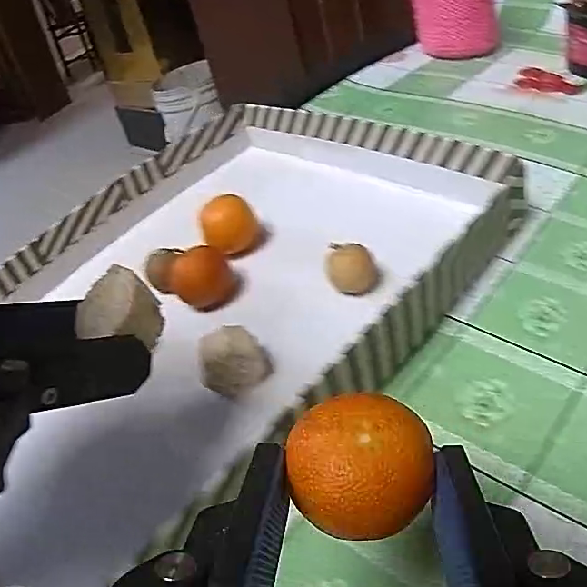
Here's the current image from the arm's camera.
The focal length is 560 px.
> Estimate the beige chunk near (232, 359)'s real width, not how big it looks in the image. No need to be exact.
0.03 m, roughly.
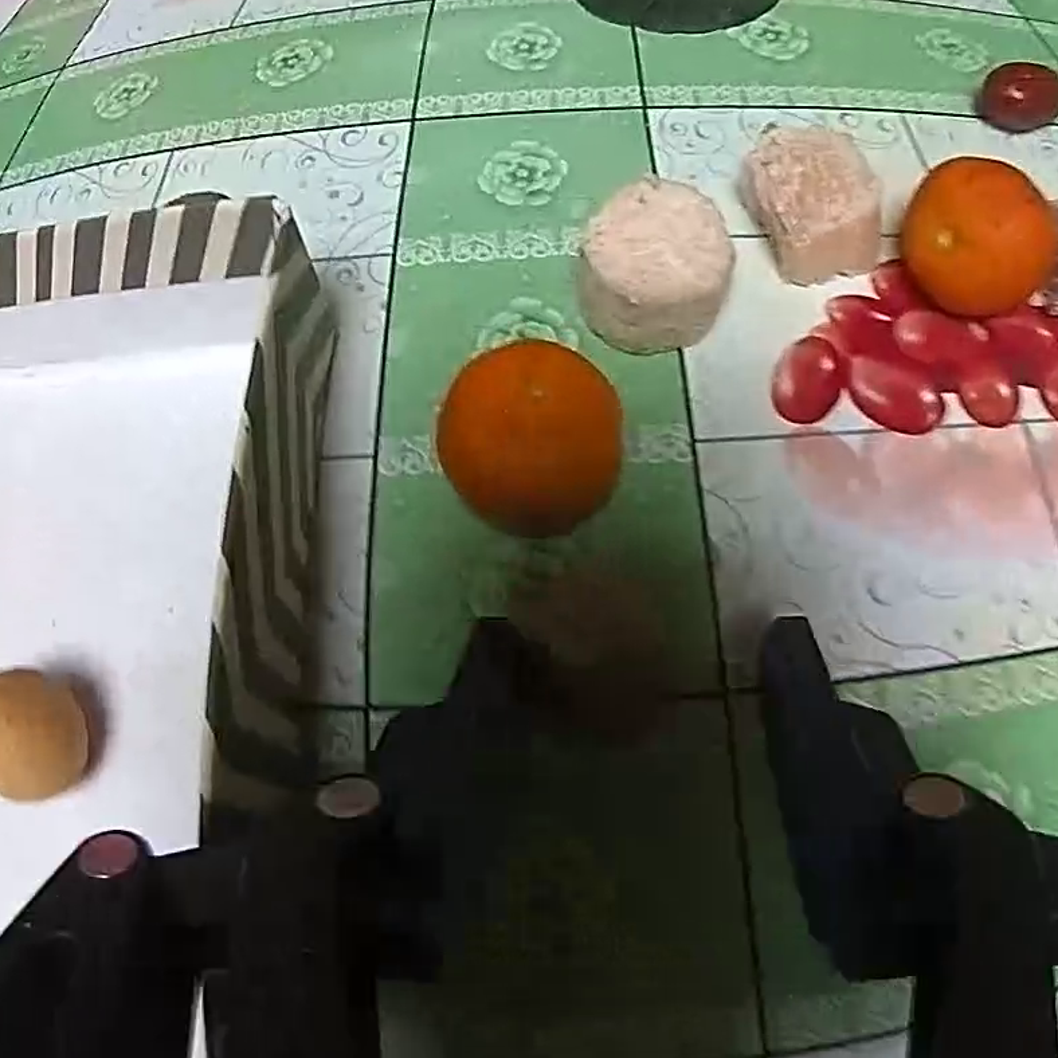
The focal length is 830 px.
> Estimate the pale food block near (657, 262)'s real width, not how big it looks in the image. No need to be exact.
0.03 m, roughly.
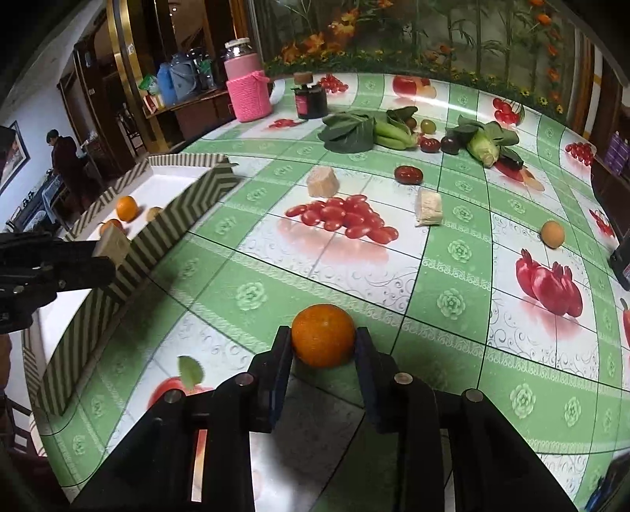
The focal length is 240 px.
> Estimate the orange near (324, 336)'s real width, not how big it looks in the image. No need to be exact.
0.03 m, roughly.
